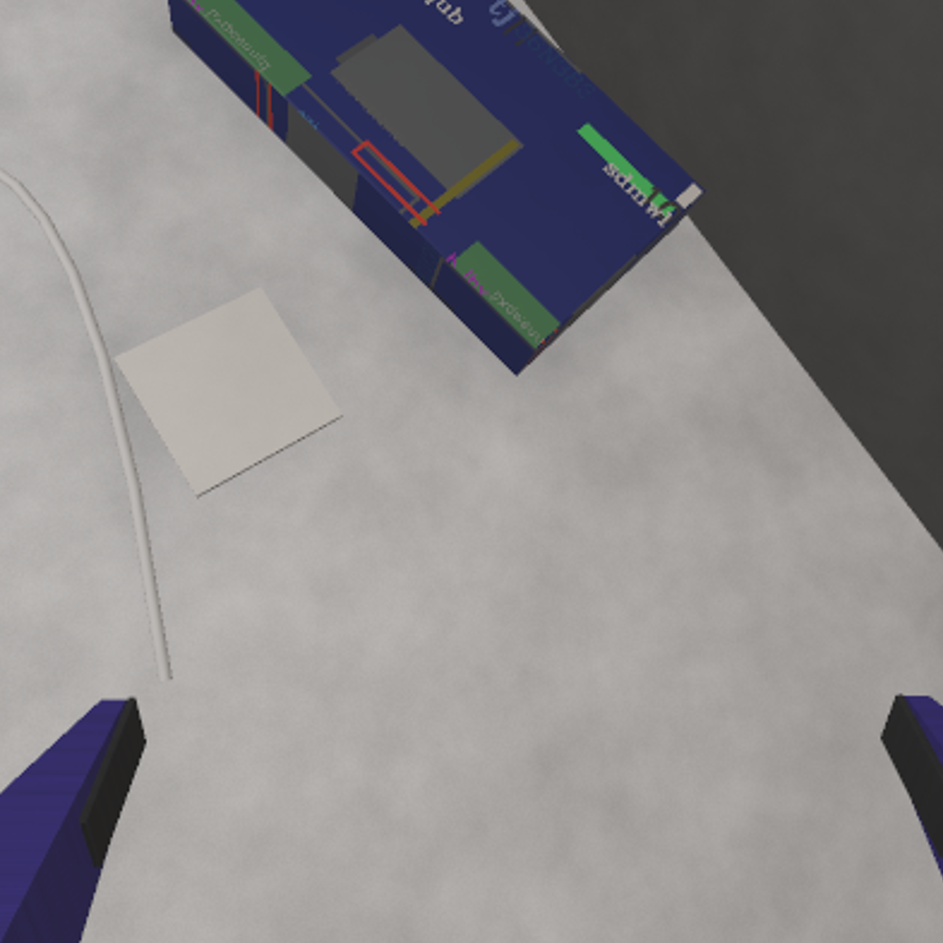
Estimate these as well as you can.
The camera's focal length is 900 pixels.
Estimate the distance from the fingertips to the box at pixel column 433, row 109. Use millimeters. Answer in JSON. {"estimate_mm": 319}
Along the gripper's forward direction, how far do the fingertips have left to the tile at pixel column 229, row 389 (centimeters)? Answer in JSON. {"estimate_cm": 23.5}
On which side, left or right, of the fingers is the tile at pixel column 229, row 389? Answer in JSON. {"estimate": "left"}
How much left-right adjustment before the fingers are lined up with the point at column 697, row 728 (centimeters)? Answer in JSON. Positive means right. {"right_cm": 8.7}
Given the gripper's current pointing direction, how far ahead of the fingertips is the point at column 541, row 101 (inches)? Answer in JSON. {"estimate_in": 13.1}
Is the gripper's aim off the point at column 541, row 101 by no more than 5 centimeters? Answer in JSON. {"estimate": true}
